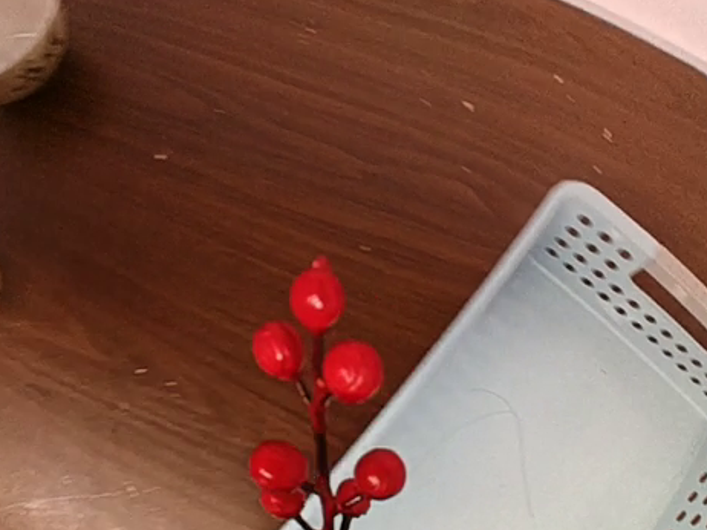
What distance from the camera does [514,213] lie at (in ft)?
1.12

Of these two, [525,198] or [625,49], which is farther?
[625,49]

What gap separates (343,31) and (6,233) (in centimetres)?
30.3

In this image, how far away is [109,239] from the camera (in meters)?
0.33

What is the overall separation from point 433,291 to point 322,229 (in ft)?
0.27

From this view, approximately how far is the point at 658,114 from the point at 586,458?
0.28 meters

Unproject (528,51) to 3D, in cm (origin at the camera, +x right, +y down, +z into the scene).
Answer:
(14.4, -17.4, 38.5)

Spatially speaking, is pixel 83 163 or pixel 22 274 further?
pixel 83 163

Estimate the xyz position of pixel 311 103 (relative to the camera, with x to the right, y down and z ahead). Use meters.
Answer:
(-0.029, -0.117, 0.362)

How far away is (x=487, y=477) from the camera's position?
0.939ft

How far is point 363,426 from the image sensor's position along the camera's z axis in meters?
0.30

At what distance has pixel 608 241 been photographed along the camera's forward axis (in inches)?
10.39

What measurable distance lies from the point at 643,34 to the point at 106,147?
1.573 ft

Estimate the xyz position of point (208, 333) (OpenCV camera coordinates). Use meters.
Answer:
(-0.090, 0.042, 0.312)

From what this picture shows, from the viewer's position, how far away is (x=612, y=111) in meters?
0.37

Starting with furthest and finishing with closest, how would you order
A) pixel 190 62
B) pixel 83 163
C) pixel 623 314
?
pixel 190 62 → pixel 83 163 → pixel 623 314

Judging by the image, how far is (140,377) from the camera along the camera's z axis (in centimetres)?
30.2

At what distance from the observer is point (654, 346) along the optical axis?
11.60 inches

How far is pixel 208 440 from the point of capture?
0.959 ft

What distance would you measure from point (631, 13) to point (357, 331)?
1.314 feet

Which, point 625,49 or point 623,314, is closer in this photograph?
point 623,314

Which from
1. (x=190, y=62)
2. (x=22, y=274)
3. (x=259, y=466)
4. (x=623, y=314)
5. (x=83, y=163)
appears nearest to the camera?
(x=259, y=466)

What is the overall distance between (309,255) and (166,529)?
196 millimetres
